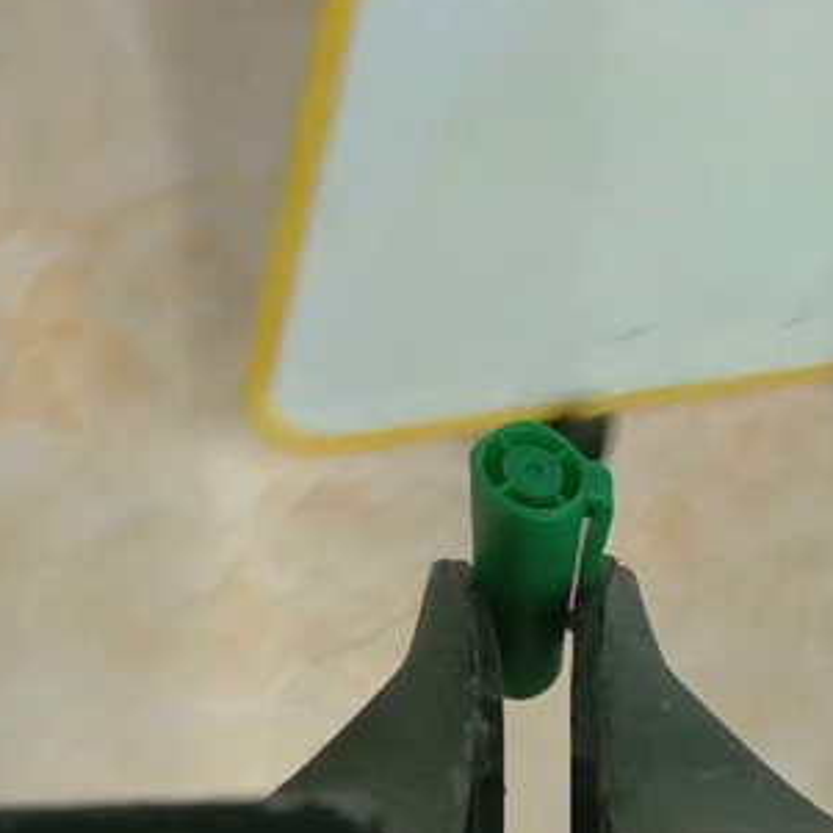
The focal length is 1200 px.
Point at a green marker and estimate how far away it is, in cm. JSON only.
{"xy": [538, 485], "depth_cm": 11.9}
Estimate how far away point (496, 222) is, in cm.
27.3
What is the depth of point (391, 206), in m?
0.254
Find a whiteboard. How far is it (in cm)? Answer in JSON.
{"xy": [806, 42], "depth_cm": 27.5}
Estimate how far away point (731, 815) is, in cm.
8.1
